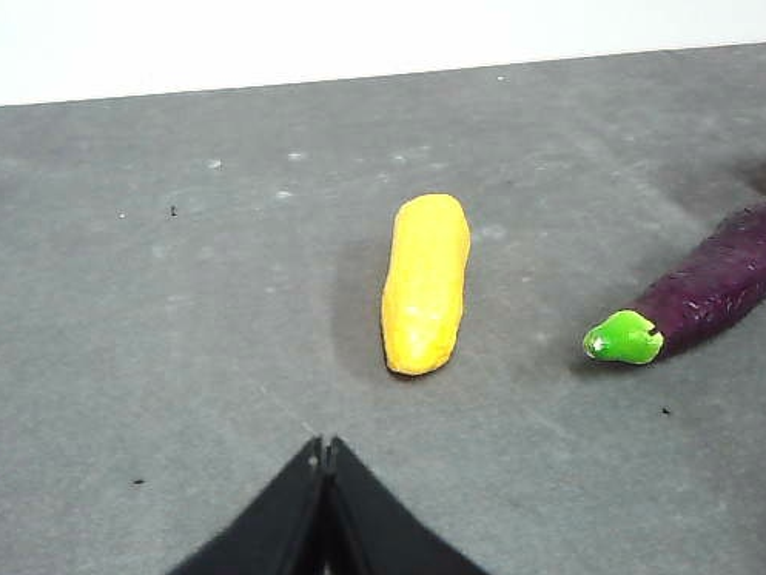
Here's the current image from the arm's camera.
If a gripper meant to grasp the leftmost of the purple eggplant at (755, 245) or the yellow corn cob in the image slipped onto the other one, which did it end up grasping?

the purple eggplant

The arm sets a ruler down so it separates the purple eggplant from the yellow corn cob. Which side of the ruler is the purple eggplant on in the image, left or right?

right

